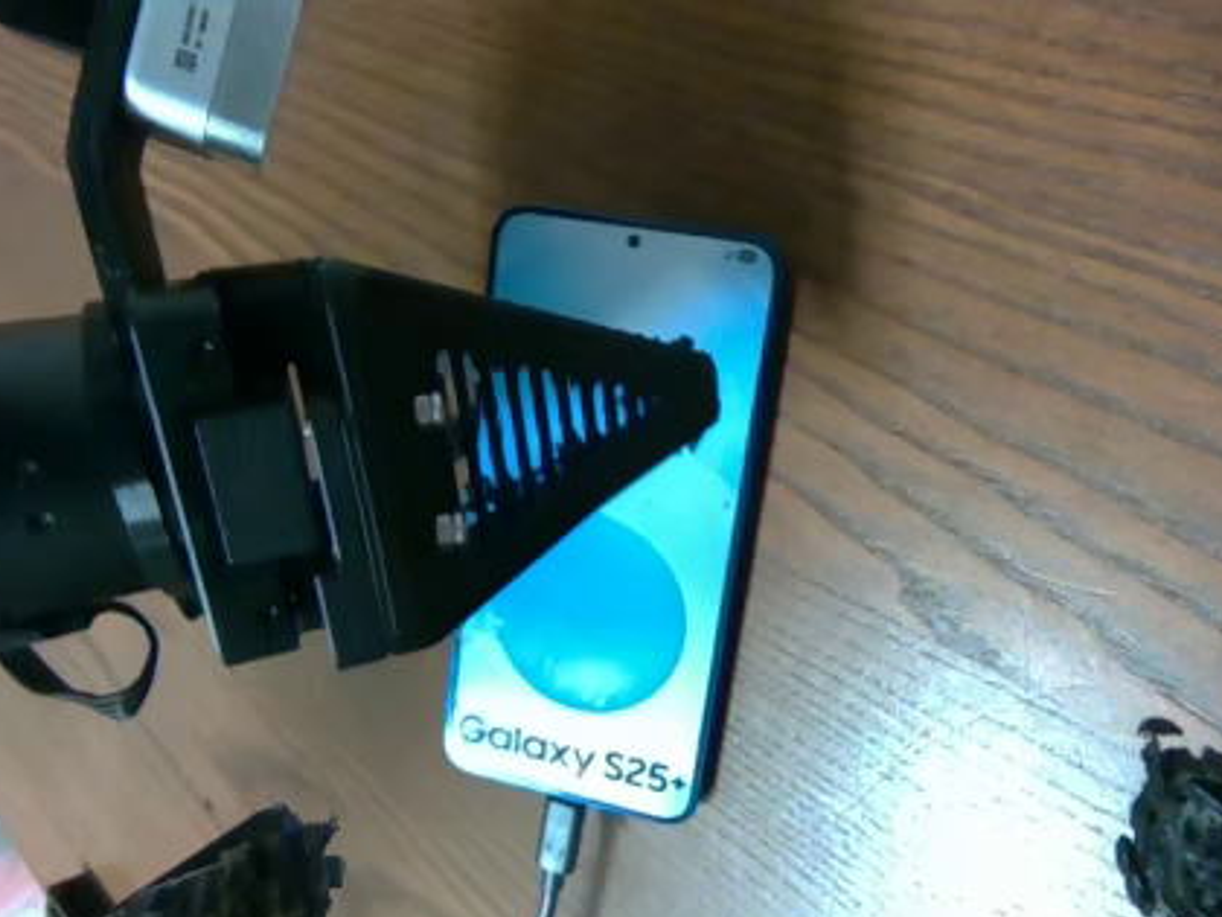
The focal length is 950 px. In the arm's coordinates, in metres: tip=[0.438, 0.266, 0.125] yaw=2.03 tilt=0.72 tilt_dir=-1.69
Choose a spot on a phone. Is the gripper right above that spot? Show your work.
Phone: at (597, 650)
Going straight down, the gripper lands at: (1056, 655)
Offset right in the image ~ -0.116 m
Offset up in the image ~ -0.011 m
Image right, in the arm's axes = (cos(yaw), sin(yaw)) = (cos(2.03), sin(2.03)) = (-0.443, 0.896)
Image up, in the arm's axes = (-sin(yaw), cos(yaw)) = (-0.896, -0.443)
Move = offset right * image right + offset up * image up = -0.116 * (-0.443, 0.896) + (-0.011) * (-0.896, -0.443) = (0.061, -0.099) m
New position = tip + move = (0.438, 0.266) + (0.061, -0.099) = (0.499, 0.167) m
Length of the move = sqrt(0.061**2 + (-0.099)**2) = 0.116 m
Lined up (within 0.02 m)? 0.116 >= 0.02, so no
